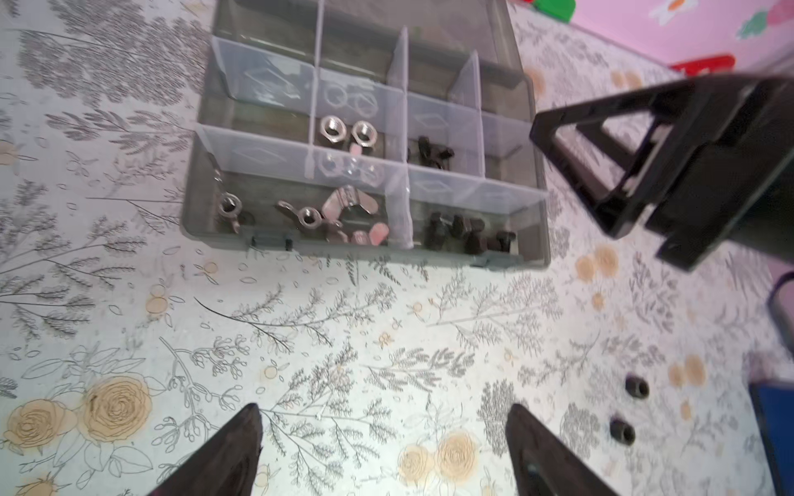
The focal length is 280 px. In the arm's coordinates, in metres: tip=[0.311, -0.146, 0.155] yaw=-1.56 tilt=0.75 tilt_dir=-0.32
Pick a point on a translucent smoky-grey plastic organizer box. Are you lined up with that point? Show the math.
Translucent smoky-grey plastic organizer box: pixel (332, 78)
Where the gripper would land if lowered straight down: (331, 369)
Error right in the image: about -0.015 m
Error up in the image: about 0.209 m
Image right, in the arm's axes = (cos(yaw), sin(yaw)) = (cos(-1.56), sin(-1.56)) = (0.011, -1.000)
Image up, in the arm's axes = (-sin(yaw), cos(yaw)) = (1.000, 0.011)
Move = error right * image right + error up * image up = -0.015 * (0.011, -1.000) + 0.209 * (1.000, 0.011) = (0.209, 0.017) m
Goal = tip + move = (0.311, -0.146) + (0.209, 0.017) = (0.520, -0.129) m
Distance to move = sqrt(0.209^2 + 0.017^2) = 0.210 m
Lined up (within 0.02 m)? 0.210 >= 0.02, so no
